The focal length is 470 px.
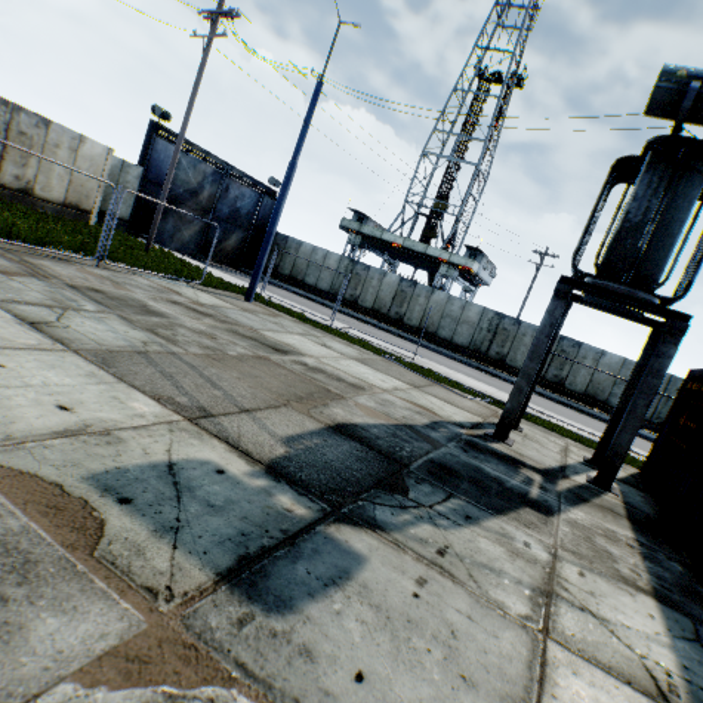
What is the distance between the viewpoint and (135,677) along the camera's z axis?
2.21m

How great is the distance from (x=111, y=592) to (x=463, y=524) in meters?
3.59

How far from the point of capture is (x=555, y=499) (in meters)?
7.19

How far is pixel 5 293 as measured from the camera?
7.49 metres

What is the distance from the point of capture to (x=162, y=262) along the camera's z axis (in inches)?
695

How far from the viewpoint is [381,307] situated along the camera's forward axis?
1295 inches

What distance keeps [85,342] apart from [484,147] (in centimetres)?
4268

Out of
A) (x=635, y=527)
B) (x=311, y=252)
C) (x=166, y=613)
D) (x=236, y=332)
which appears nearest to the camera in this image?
(x=166, y=613)

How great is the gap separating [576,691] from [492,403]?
11.9 m

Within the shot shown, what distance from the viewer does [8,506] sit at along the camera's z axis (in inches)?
119

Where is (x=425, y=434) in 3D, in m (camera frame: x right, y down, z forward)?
(1.31, 1.46, 8.21)

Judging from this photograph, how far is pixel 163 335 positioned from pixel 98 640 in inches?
262

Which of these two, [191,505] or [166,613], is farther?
[191,505]

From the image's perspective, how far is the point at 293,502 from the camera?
169 inches

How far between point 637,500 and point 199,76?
19.3m

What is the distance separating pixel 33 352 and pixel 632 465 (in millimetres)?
14087

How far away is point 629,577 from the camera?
5.24 metres

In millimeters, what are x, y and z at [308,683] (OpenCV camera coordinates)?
(-222, 1758, 2477)

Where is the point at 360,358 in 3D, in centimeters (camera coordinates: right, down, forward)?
(29, 24, 1383)

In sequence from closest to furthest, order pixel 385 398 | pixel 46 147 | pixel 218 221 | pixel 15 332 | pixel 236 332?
pixel 15 332, pixel 385 398, pixel 236 332, pixel 46 147, pixel 218 221

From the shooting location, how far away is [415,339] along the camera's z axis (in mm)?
29096

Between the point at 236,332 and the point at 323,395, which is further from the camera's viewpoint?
the point at 236,332

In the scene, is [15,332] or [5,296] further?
[5,296]
